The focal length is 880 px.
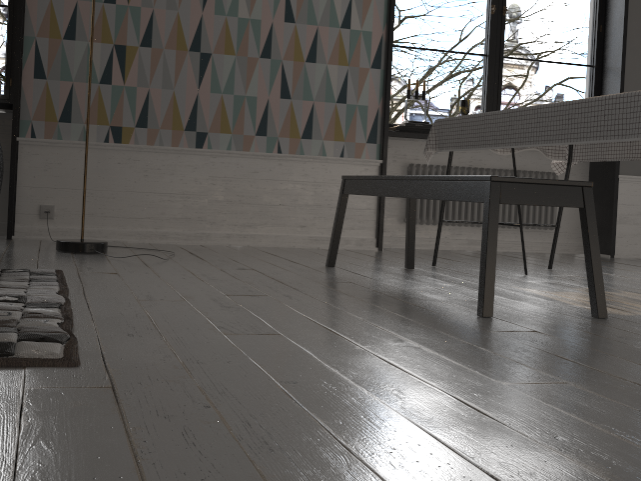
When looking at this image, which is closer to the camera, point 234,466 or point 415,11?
point 234,466

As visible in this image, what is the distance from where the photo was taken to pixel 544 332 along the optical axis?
2603mm

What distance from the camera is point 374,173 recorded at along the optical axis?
5.82m

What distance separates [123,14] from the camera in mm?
5275

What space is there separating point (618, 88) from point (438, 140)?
2303mm

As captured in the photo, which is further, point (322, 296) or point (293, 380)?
point (322, 296)

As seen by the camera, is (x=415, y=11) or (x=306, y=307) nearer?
(x=306, y=307)

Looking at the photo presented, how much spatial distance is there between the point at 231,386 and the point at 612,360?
102 centimetres

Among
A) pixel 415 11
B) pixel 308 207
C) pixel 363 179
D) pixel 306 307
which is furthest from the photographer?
pixel 415 11

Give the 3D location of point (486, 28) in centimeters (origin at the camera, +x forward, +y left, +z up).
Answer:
(625, -119, 151)

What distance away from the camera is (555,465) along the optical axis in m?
1.30

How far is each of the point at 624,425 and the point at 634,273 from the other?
3677 millimetres

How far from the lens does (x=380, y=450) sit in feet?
4.38

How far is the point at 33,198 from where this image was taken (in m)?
5.20

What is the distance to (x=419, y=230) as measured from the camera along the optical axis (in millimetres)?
6261

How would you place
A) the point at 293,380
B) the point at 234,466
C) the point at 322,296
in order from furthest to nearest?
the point at 322,296 → the point at 293,380 → the point at 234,466

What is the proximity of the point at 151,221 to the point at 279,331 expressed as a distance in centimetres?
319

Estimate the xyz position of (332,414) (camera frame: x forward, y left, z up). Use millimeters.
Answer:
(1530, -21, -297)

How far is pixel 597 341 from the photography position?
249cm

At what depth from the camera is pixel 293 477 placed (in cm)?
119

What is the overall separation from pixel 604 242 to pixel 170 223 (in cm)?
315

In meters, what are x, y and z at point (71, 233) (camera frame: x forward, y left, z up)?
(5.26, 1.49, 0.04)

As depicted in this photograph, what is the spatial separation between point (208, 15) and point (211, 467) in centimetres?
459
